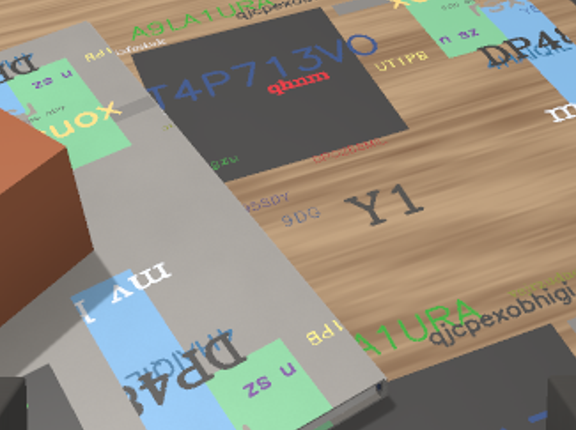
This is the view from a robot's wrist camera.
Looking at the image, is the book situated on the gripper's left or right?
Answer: left
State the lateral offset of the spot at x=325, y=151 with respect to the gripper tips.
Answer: right: 0.014 m
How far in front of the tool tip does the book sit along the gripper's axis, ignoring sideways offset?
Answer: about 0.105 m
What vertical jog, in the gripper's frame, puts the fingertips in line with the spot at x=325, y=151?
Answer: up: 0.016 m
